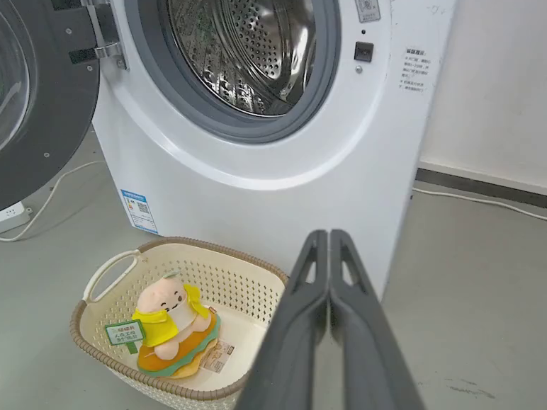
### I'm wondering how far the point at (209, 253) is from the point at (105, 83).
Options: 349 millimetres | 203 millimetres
349 millimetres

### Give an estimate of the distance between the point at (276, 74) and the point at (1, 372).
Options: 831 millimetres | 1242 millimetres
831 millimetres

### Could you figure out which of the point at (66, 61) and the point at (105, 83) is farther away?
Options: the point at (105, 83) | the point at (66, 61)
the point at (105, 83)

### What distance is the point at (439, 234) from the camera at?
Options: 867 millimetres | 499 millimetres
867 millimetres

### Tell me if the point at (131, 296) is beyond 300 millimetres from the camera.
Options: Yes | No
Yes

